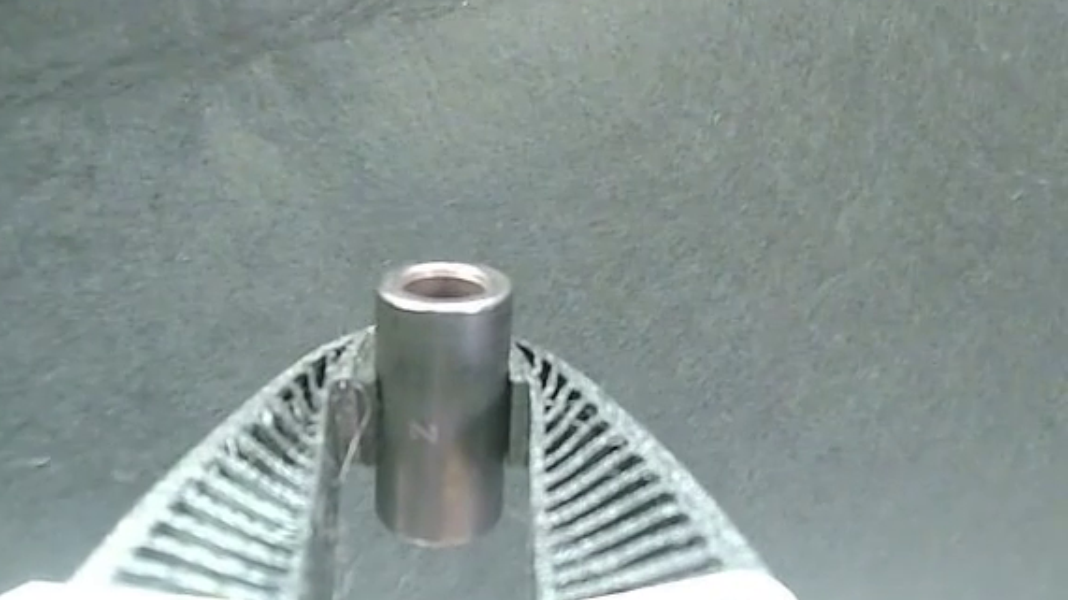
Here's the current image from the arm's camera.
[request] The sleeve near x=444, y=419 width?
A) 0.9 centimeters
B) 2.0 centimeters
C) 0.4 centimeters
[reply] B
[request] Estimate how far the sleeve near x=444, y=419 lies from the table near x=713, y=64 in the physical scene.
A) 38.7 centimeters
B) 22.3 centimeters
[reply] B
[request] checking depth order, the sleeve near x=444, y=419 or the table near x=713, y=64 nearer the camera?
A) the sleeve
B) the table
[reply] A
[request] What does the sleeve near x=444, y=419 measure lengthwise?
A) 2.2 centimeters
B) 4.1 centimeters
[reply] B
